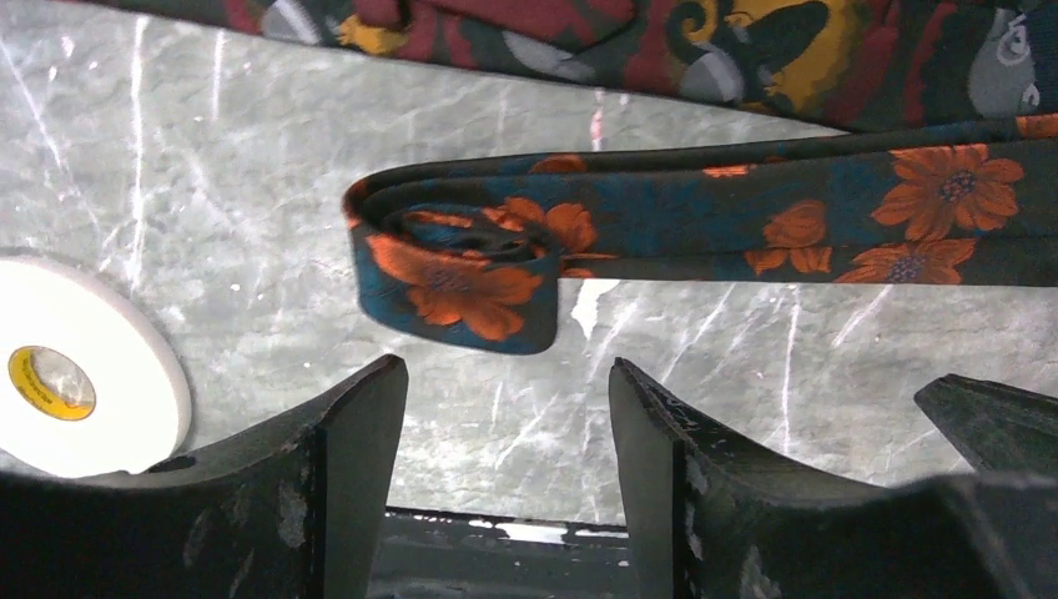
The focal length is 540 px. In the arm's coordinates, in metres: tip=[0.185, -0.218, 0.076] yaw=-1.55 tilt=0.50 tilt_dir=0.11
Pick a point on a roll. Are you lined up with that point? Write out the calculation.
Roll: pixel (115, 431)
Spot straight below the gripper: (512, 331)
Offset right in the picture ~ -0.197 m
Offset up in the picture ~ -0.082 m
Picture right, in the arm's axes = (cos(yaw), sin(yaw)) = (cos(-1.55), sin(-1.55)) = (0.021, -1.000)
Picture up, in the arm's axes = (-sin(yaw), cos(yaw)) = (1.000, 0.021)
Move = offset right * picture right + offset up * picture up = -0.197 * (0.021, -1.000) + (-0.082) * (1.000, 0.021) = (-0.086, 0.195) m
New position = tip + move = (0.185, -0.218) + (-0.086, 0.195) = (0.099, -0.023) m
Distance to move = sqrt((-0.086)**2 + 0.195**2) = 0.213 m
Lined up (within 0.02 m)? 0.213 >= 0.02, so no
